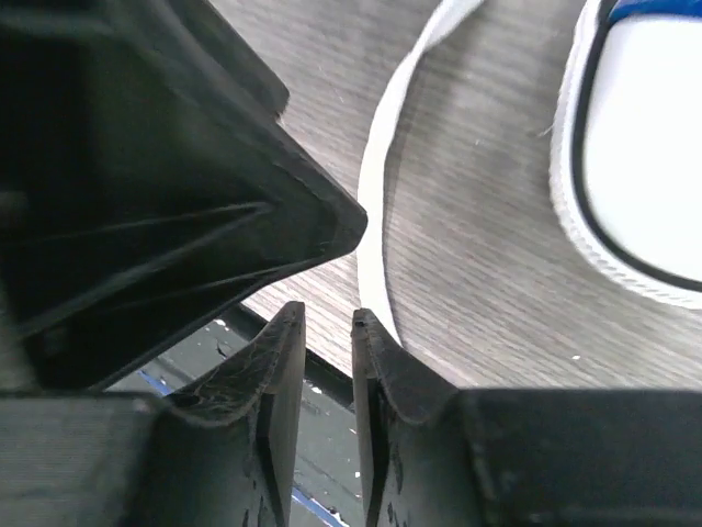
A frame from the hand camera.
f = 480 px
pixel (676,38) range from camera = 9.2 cm.
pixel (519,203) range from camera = 15.2 cm.
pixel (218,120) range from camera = 7.3 cm.
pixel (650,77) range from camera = 9.7 cm.
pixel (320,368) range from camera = 20.4 cm.
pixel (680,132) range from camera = 9.6 cm.
